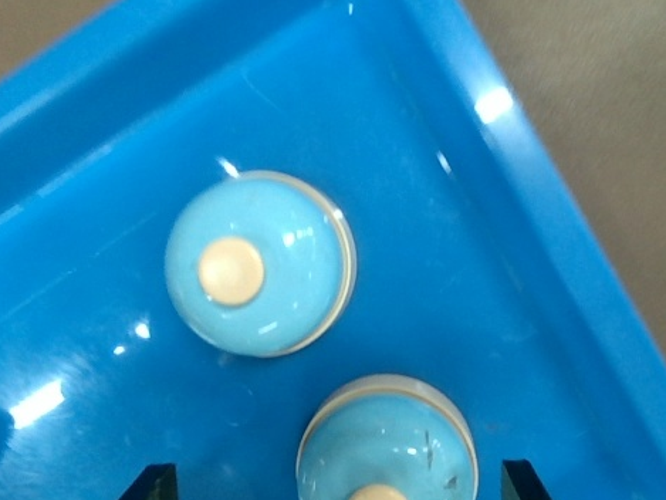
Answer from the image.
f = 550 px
- the spot at x=304, y=328 depth value: 7 inches
- camera depth of the spot at x=646, y=151: 7 inches
- the spot at x=281, y=229 range from camera: 7 inches
- the spot at x=101, y=424 ↔ the spot at x=338, y=135 distance: 6 inches
- the spot at x=250, y=128 depth from viewpoint: 8 inches
- Distance (the spot at x=304, y=328, the spot at x=646, y=151): 5 inches
- the spot at x=101, y=424 depth (from camera): 9 inches
- the spot at x=526, y=370 z-depth: 8 inches
